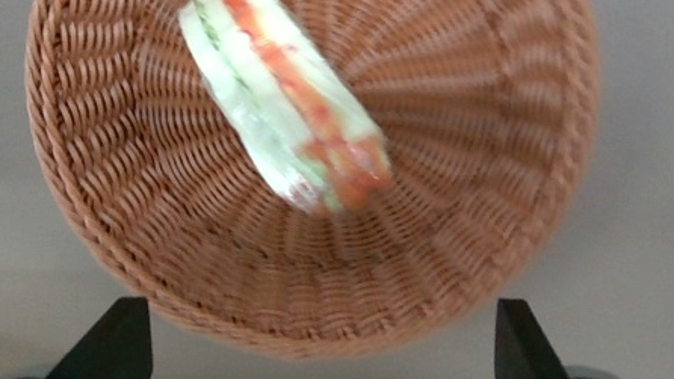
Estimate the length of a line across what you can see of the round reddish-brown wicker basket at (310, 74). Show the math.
Actual size ≈ 29.1 cm
Edges: (26, 74), (596, 74)
Size in the image = 596 - 26 = 570 px
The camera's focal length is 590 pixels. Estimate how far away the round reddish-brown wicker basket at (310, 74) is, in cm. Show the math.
Distance = focal length * actual size / size in the image = 590 * 29.1 / 570 = 30.1 cm
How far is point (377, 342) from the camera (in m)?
0.321
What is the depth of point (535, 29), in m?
0.313
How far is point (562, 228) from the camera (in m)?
0.367
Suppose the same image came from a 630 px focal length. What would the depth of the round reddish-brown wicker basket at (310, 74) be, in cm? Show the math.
Distance = focal length * actual size / size in the image = 630 * 29.1 / 570 = 32.2 cm
